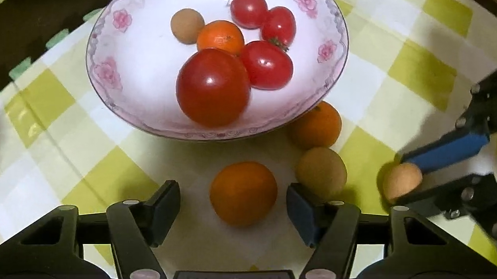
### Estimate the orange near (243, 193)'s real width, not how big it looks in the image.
Around 33 mm.

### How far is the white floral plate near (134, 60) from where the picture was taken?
Around 204 mm.

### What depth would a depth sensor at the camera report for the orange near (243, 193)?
Around 137 mm.

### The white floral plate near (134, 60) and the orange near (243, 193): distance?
Around 128 mm.

